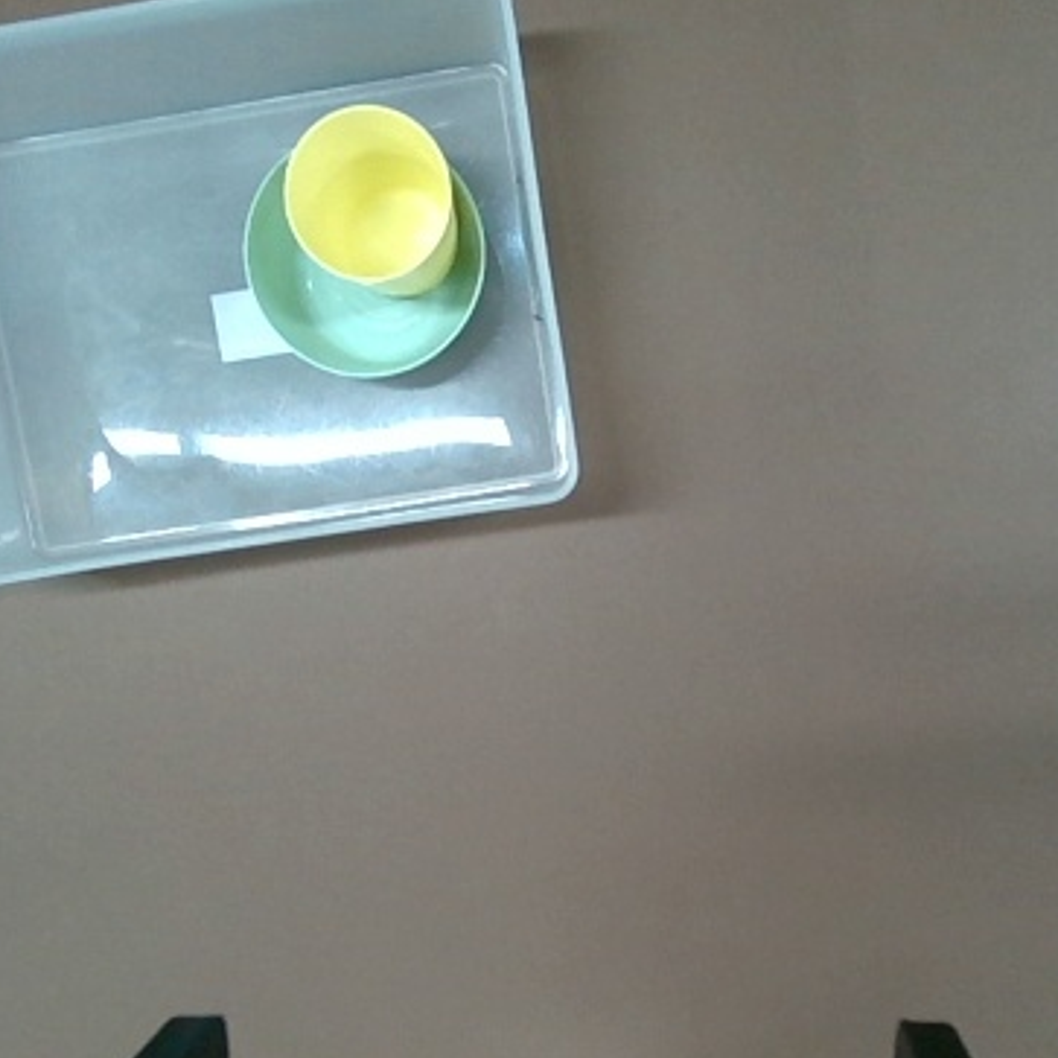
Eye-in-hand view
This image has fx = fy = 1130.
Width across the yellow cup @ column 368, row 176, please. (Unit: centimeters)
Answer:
7.8
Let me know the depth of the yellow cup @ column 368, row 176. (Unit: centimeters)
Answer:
53.3
